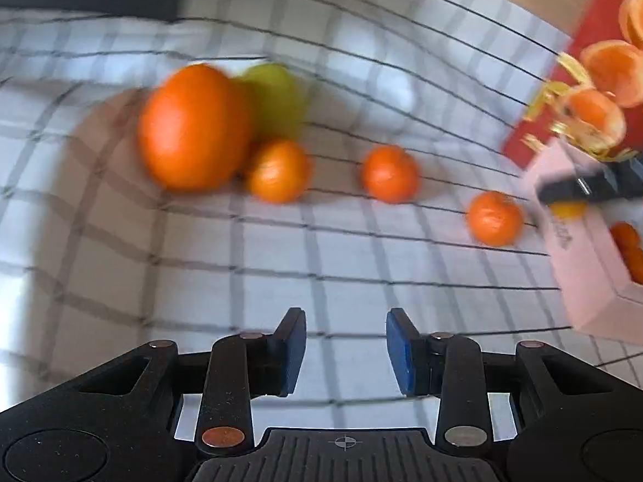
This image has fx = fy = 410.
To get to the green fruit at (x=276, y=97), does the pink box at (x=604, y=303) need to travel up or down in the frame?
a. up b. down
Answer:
a
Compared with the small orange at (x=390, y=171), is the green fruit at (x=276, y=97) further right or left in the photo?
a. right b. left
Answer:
b
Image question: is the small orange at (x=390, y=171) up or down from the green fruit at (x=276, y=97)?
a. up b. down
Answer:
b
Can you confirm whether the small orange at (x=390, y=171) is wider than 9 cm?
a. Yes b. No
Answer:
b
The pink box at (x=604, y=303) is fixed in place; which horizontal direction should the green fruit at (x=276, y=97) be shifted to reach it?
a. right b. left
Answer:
a
